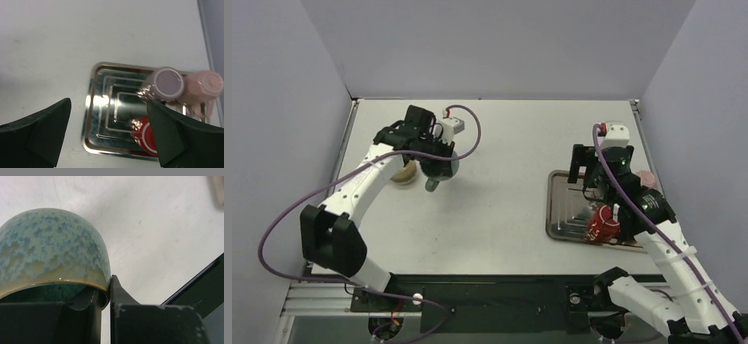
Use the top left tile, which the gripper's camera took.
Q: Do we move right or left to line up with the red mug at (147, 138)?
A: right
Q: Align with the metal tray at (87, 115): left or right?
A: Pretty sure it's left.
Q: By how much, and which way, is the lilac mug at (168, 84) off to the side of the gripper?
A: Roughly 13.7 centimetres to the right for the lilac mug at (168, 84).
Q: Estimate the straight-line distance from the gripper tips to the pink mug at (206, 85).
A: It measures 25.7 centimetres.
